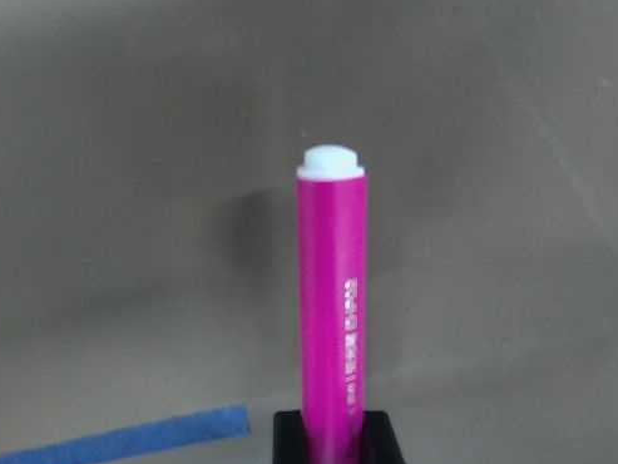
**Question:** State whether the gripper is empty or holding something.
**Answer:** Holding something

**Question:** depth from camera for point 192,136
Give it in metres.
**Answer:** Around 0.153 m

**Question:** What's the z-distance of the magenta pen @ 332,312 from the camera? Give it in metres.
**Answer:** Around 0.135 m

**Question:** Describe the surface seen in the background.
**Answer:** It is a plain, dull grey-brown surface with faint marks and a strip of blue tape on it.

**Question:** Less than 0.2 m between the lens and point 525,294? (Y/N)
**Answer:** Y

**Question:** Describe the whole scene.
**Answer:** A magenta pen or marker with a white end and pale lettering on its side stands out against a plain grey-brown surface. Its lower end is between the dark jaws of a gripper at the bottom edge. A strip of blue tape lies on the surface at the lower left.

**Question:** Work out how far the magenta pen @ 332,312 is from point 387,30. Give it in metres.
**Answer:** Around 0.070 m

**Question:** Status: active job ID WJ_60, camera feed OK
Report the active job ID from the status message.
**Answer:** WJ_60

